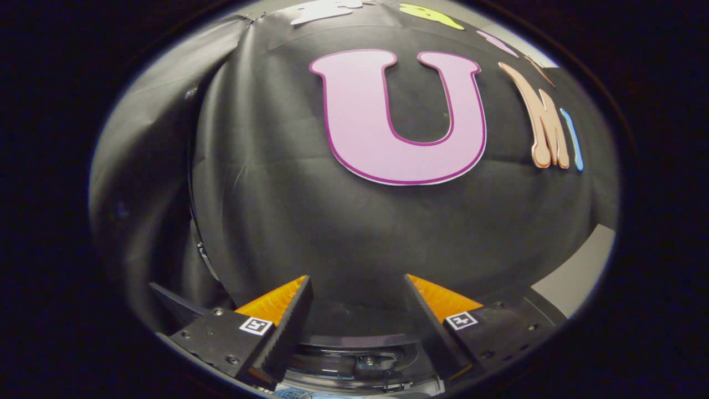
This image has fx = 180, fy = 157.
Find the depth of pixel column 390, row 139. Give it in centimeters. Format: JSON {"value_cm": 24.1}
Distance from pixel column 390, row 139 to pixel column 349, row 72 in centimeters? Format: JSON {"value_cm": 15.2}
Find the depth of pixel column 349, row 72. Give it in centimeters. Format: JSON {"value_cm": 21.2}
From where this photo was taken, how far away is pixel column 339, row 200 in centimeters? Format: JSON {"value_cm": 26.3}
How far away from the viewer does pixel column 476, row 122 sit in centimeters? Format: JSON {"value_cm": 21.6}
Determine the distance from pixel column 254, row 233 to pixel column 339, row 200. Give it in centimeters. Format: JSON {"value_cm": 15.8}
If I'm looking through this camera, how far away is pixel column 254, row 233 in centimeters? Format: JSON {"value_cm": 26.5}
Calculate the distance from pixel column 476, row 122 to pixel column 365, row 208. Give it in centimeters. Format: JSON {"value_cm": 24.4}
